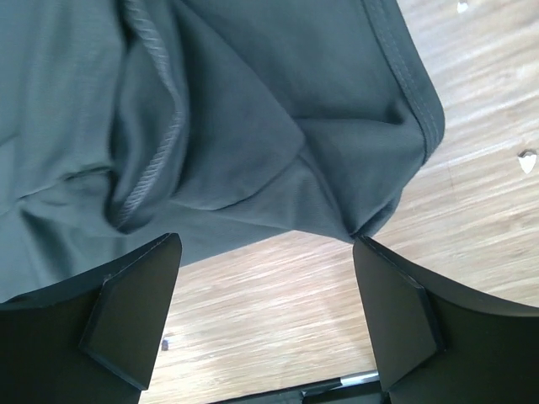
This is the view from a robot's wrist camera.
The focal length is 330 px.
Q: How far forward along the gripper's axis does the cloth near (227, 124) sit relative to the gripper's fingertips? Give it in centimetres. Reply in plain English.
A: To be level with the cloth near (227, 124), the gripper must still advance 5.2 centimetres.
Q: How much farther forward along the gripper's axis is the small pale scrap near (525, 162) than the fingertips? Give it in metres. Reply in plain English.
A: For the fingertips to be even with the small pale scrap near (525, 162), the arm must advance 0.047 metres.
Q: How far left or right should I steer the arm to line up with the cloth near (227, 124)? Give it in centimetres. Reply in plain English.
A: Taken left-right from the claw, the cloth near (227, 124) is located 1.9 centimetres to the left.
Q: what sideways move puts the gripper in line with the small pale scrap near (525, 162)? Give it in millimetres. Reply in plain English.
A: Centering the tool tip on the small pale scrap near (525, 162) calls for a sideways translation of 139 millimetres to the right.
